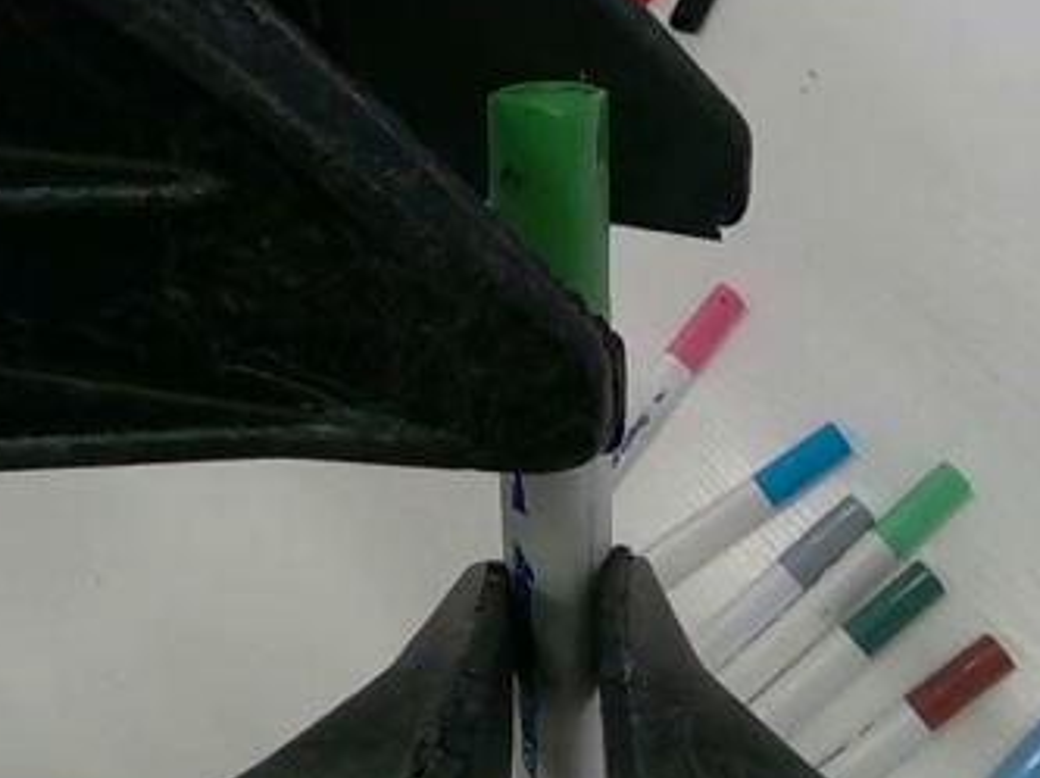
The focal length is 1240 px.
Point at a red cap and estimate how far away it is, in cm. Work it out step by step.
Location: (985, 660)
Edges: (919, 713), (1003, 647)
Span in pixels = √((1003 − 919)² + (713 − 647)²) = 107 px
Actual span ≈ 2.9 cm
Distance = focal length × actual span / span in pixels = 1240 × 2.9 / 107 = 33.6 cm
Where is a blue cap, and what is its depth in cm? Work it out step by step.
Location: (791, 473)
Edges: (766, 492), (840, 435)
Span in pixels = √((840 − 766)² + (492 − 435)²) = 93 px
Actual span ≈ 2.9 cm
Distance = focal length × actual span / span in pixels = 1240 × 2.9 / 93 = 38.7 cm
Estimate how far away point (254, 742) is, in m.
0.42
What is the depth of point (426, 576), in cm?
41.7
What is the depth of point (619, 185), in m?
0.14
